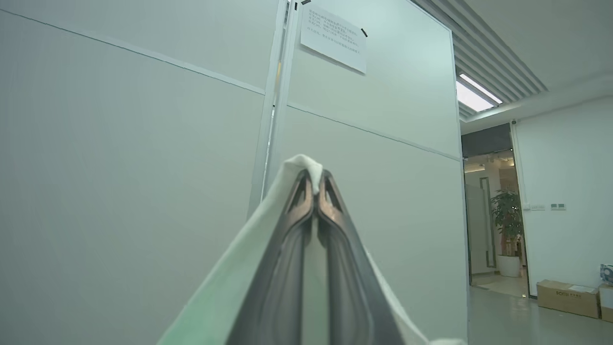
1. In this picture, how far from the camera is the posted paper sheet seen at (333, 38) (inches)?
31.8 inches
2. Is pixel (289, 93) further away from the camera than pixel (100, 193)?
yes
3. I need to know: is pixel (140, 72) over 13 inches from the camera?
yes
